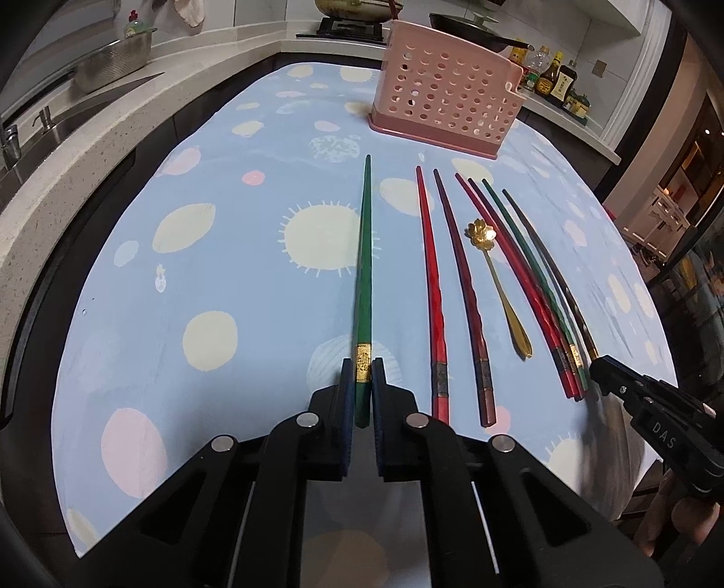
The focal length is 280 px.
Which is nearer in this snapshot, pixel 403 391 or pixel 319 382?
pixel 403 391

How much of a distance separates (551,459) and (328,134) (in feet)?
1.13

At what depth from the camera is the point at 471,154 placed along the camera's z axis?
0.31 m

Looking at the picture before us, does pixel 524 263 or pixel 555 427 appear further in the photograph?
pixel 524 263

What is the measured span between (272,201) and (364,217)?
69 mm

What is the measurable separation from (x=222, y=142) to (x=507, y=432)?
333 millimetres

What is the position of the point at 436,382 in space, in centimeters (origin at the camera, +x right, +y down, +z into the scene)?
(3.9, 4.7, 13.9)

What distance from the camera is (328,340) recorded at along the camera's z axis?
0.472ft

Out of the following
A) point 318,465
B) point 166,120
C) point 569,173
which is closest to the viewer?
point 318,465

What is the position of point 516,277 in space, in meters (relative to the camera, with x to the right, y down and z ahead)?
(0.125, -0.013, 0.200)

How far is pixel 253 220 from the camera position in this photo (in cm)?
17.9

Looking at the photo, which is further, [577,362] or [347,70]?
[347,70]

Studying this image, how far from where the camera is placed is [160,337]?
0.12m

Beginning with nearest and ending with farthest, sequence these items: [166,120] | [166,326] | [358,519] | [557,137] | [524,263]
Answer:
[358,519]
[166,326]
[524,263]
[166,120]
[557,137]

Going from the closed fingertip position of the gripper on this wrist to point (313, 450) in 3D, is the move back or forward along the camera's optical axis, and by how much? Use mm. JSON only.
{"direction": "back", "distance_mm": 60}

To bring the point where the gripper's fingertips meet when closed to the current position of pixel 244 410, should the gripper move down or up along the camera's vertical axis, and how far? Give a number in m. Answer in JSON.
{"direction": "down", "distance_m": 0.021}

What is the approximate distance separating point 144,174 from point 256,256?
0.696 feet

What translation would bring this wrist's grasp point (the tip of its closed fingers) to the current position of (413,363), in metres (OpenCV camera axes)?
(0.028, 0.003, 0.014)

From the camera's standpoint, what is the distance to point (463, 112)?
264 mm

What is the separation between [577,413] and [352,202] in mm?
232

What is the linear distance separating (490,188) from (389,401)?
0.859ft

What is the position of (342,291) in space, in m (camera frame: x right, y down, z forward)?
(-0.011, -0.001, 0.162)

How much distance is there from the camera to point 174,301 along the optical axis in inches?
5.37

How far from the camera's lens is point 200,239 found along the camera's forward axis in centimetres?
16.2

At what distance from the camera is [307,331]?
144 mm

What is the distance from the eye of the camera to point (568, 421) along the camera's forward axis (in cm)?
13.6

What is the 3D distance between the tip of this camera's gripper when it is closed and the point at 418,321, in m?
0.05
